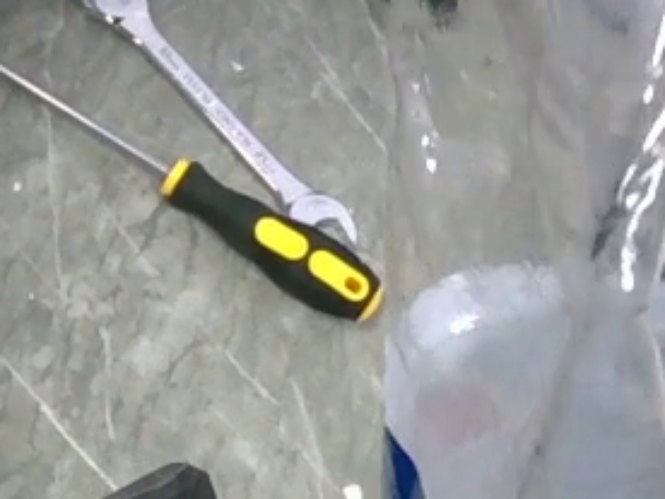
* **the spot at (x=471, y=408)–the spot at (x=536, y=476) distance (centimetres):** 0.9
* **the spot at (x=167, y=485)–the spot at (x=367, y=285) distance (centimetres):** 33.3
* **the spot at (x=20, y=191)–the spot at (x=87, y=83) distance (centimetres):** 6.7
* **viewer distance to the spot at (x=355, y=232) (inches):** 20.0
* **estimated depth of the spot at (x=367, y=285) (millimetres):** 468
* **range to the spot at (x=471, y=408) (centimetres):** 9.5
